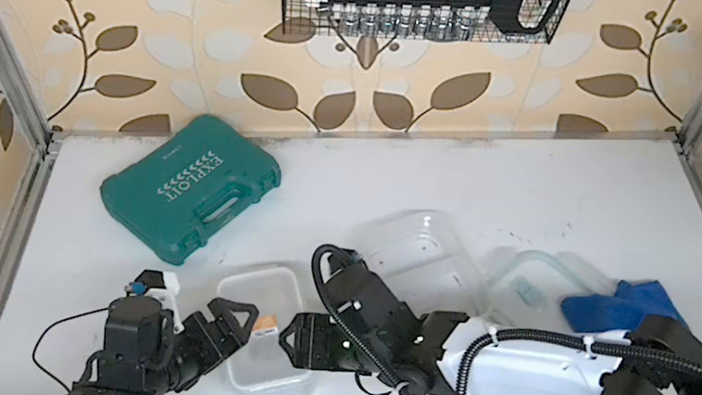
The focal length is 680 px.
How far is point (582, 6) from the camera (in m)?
1.068
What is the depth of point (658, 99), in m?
1.211
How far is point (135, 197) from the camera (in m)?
1.083
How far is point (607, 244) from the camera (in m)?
1.088
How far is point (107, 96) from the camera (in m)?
1.203
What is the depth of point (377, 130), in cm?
125.8
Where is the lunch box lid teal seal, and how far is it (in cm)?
(532, 284), 102.7 cm
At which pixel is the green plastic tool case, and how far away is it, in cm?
(177, 200), 107.6 cm
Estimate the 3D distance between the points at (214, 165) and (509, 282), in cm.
50.2
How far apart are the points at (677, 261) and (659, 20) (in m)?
0.381
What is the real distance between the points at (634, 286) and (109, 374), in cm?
73.4
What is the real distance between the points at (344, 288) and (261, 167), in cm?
45.9
